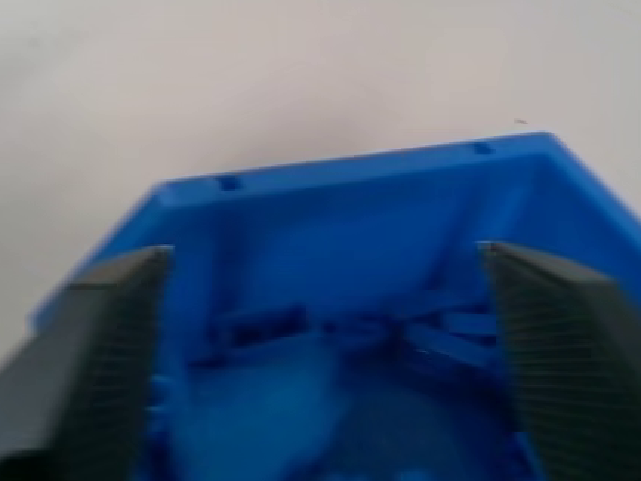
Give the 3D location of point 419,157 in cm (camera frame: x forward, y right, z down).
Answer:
(19.0, 3.2, -2.7)

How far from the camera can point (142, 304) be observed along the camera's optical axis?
87 mm

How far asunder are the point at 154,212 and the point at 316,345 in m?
0.082

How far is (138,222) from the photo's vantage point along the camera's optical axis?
0.507 ft

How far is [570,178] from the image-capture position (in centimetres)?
20.0

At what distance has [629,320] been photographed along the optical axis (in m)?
0.073

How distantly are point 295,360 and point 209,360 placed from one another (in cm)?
2.9

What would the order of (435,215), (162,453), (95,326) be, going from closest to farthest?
(95,326) → (162,453) → (435,215)

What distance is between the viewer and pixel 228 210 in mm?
162

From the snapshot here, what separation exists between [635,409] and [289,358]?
14.5cm

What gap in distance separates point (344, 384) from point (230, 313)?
0.049m

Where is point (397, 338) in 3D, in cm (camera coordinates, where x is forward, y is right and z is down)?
(22.1, 2.9, 3.6)

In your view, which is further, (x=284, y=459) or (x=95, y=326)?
(x=284, y=459)

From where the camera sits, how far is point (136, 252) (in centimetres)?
9.8

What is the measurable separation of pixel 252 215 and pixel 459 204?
7.9 cm

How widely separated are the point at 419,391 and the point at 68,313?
0.529 feet

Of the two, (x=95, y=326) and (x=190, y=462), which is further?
(x=190, y=462)

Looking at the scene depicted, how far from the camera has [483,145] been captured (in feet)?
0.668

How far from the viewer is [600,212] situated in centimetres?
19.2

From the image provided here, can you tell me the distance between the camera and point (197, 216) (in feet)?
0.520

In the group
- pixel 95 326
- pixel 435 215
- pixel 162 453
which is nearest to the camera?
pixel 95 326

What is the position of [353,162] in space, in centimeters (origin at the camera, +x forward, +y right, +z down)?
(18.0, 1.0, -2.4)
